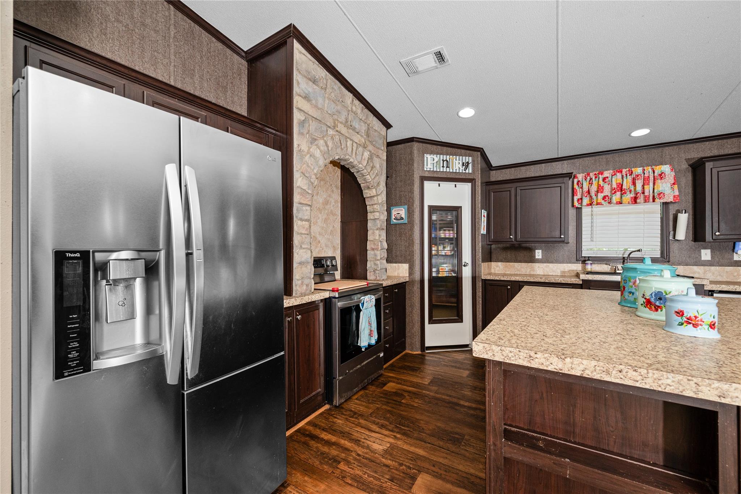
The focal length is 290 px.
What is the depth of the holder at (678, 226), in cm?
310.4
